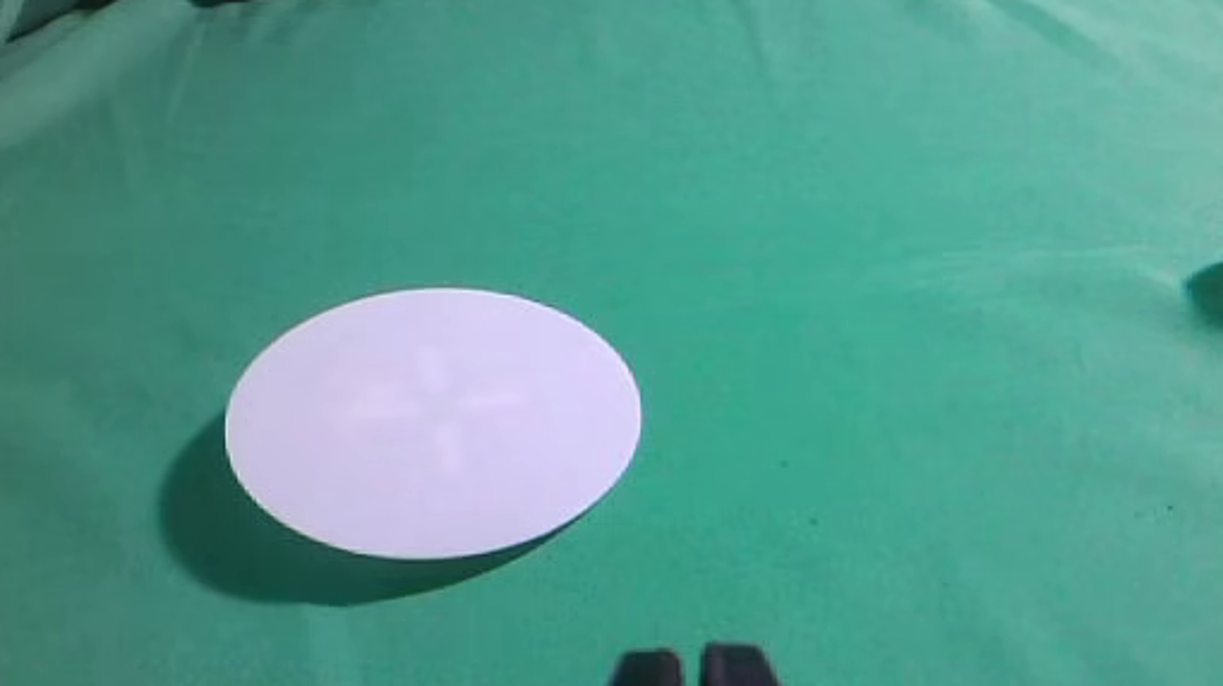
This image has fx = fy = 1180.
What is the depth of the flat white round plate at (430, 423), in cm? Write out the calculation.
Physical size ≈ 11.9 cm
Edges: (226, 423), (641, 423)
Apparent size = 641 − 226 = 415 px
Depth = focal length × physical size / apparent size = 1180 × 11.9 / 415 = 33.8 cm
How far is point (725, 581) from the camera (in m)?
0.30
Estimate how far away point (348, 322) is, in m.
0.38
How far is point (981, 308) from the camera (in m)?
0.38
